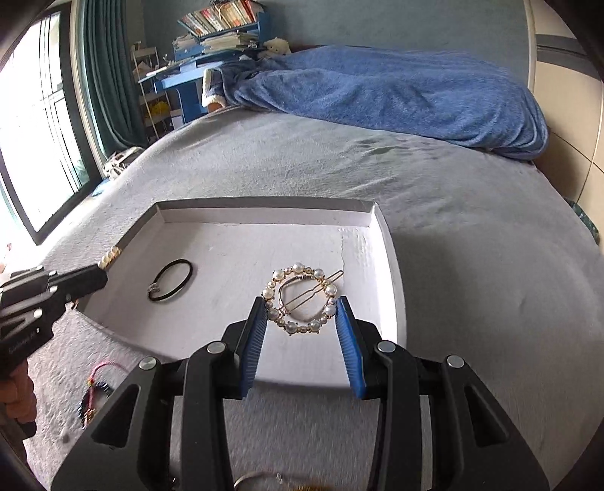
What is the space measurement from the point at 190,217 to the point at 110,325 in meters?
0.174

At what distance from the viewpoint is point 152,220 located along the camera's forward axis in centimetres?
27.3

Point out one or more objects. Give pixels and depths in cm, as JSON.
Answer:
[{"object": "grey bed", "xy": [377, 173], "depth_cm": 37.4}, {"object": "rumpled blue blanket", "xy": [396, 94], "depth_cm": 60.7}]

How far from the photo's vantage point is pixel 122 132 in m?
1.297

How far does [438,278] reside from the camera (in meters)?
0.209

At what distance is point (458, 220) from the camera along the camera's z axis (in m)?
0.280

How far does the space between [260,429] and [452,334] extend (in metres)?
0.172

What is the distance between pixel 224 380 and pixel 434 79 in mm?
975

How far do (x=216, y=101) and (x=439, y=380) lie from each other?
103.5 centimetres

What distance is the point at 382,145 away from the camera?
487 millimetres

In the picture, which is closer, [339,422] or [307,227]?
[339,422]

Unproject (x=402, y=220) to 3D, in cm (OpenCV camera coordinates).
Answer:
(13.5, -3.7, 28.3)

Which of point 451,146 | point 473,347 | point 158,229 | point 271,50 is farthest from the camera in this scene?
point 271,50

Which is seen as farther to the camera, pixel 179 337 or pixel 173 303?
pixel 173 303

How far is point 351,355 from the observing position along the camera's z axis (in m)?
0.083

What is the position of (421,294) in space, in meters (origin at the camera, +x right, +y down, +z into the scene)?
(0.117, 0.044, 0.197)

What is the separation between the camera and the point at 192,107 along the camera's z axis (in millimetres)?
1494

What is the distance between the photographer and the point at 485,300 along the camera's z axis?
18.0cm
